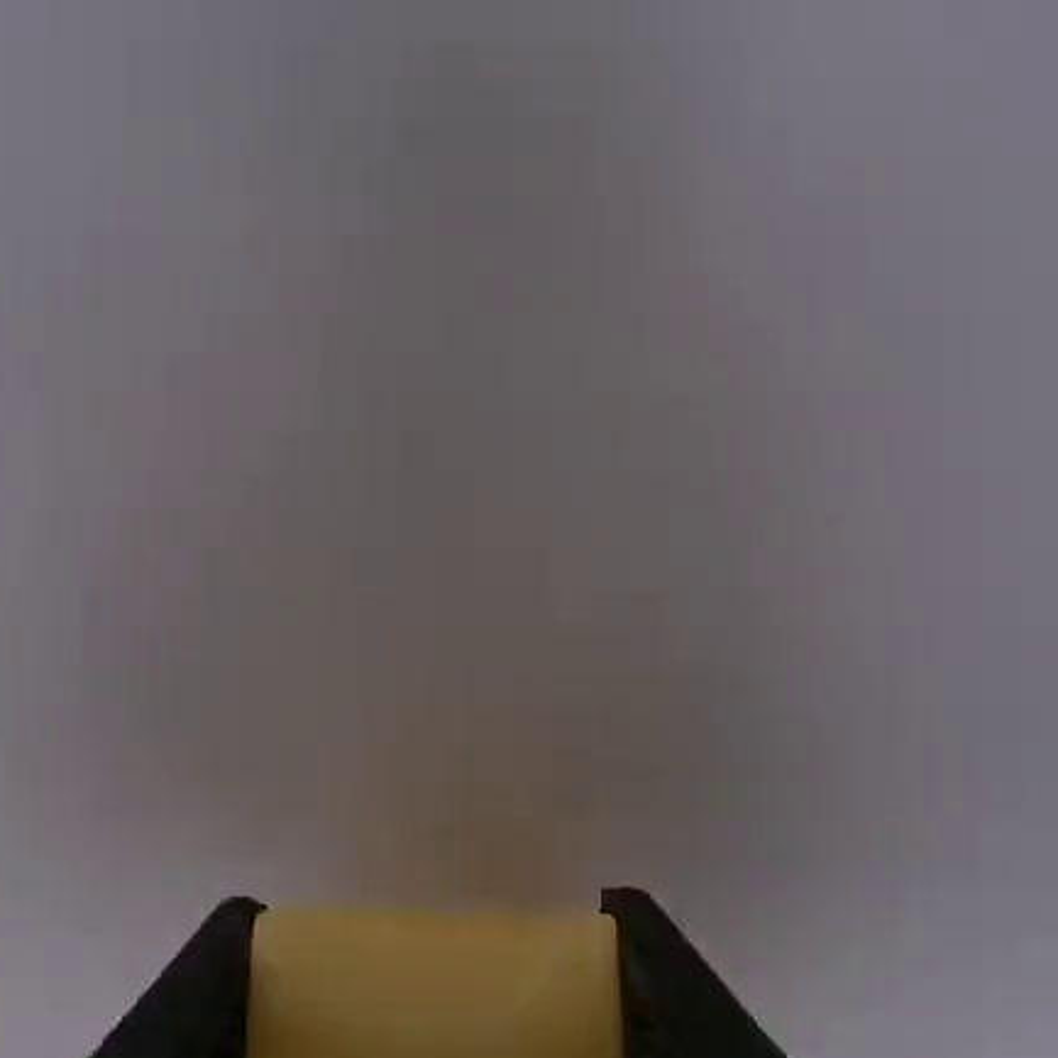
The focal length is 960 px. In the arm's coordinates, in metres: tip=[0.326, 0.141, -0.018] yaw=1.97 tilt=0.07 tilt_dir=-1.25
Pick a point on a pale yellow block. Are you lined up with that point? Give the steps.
Pale yellow block: pixel (421, 1039)
Spot straight below the gripper: (445, 949)
Gap right in the picture ≈ -0.001 m
Gap up in the picture ≈ 0.006 m (measured in the arm's xy plane; from this camera angle, the point appears below the landing spot)
Picture right, in the arm's axes = (cos(yaw), sin(yaw)) = (cos(1.97), sin(1.97)) = (-0.389, 0.921)
Picture up, in the arm's axes = (-sin(yaw), cos(yaw)) = (-0.921, -0.389)
Move = gap right * picture right + gap up * picture up = -0.001 * (-0.389, 0.921) + 0.006 * (-0.921, -0.389) = (-0.005, -0.003) m
Target = tip + move = (0.326, 0.141) + (-0.005, -0.003) = (0.321, 0.138) m
Length of the move = sqrt((-0.005)^2 + (-0.003)^2) = 0.006 m
Lined up (within 0.02 m)? 0.006 < 0.02, so yes
